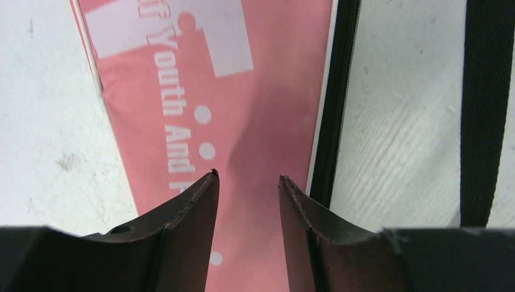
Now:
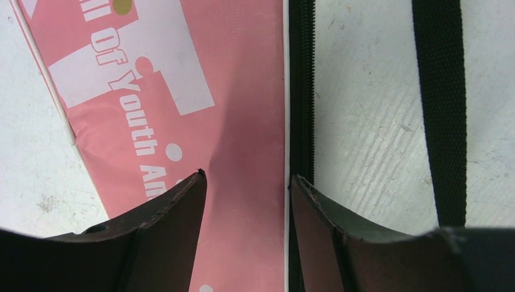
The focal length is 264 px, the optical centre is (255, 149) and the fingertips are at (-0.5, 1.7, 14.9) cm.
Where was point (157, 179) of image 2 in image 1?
[181, 140]
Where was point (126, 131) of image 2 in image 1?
[156, 89]
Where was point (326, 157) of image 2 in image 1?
[364, 133]
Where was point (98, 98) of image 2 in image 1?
[132, 52]
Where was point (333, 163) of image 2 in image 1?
[371, 140]
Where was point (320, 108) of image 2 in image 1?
[366, 82]
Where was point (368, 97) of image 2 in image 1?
[416, 76]
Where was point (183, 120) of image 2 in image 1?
[218, 82]
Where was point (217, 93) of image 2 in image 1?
[258, 56]
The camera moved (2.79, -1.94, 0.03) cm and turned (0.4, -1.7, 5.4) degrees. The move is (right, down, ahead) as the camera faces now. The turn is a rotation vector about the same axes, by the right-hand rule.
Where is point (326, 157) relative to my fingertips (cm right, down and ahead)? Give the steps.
In image 1: (364, 133)
Lens distortion: small
Without the rotation = (364, 133) rotated by (-0.4, 1.7, -5.4) degrees = (371, 124)
Shift in x = 371 − 326 = 45 px
Pixels from centre = 371 − 255 = 116 px
Depth = (focal length × move right − pixels from centre × move ahead) / shift = (264 × 2.79 − 116 × 0.03) / 45 = (736.56 − 3.48) / 45 = 733.08 / 45 = 16.3 cm
Right of the camera = (x − centre x) × depth / focal length = (326 − 255) × 16.3 / 264 = 4.4 cm
Down from the camera = (y − centre y) × depth / focal length = (157 − 149) × 16.3 / 264 = 0.5 cm
Offset = (right, down, depth) − fingertips = (4.4, 0.5, 16.3) − (-0.5, 1.7, 14.9) = (4.9, -1.2, 1.4) cm
Between the fingers? no
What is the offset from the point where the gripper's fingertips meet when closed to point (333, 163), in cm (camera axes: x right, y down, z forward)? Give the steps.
In image 1: (371, 140)
Lens distortion: small
Without the rotation = (371, 140) rotated by (-0.4, 1.7, -5.4) degrees = (379, 130)
Shift in x = 379 − 333 = 46 px
Pixels from centre = 379 − 255 = 124 px
Depth = (focal length × move right − pixels from centre × move ahead) / shift = (264 × 2.79 − 124 × 0.03) / 46 = (736.56 − 3.72) / 46 = 732.84 / 46 = 15.9 cm
Right of the camera = (x − centre x) × depth / focal length = (333 − 255) × 15.9 / 264 = 4.7 cm
Down from the camera = (y − centre y) × depth / focal length = (163 − 149) × 15.9 / 264 = 0.8 cm
Offset = (right, down, depth) − fingertips = (4.7, 0.8, 15.9) − (-0.5, 1.7, 14.9) = (5.2, -0.9, 1.0) cm
Between the fingers? no
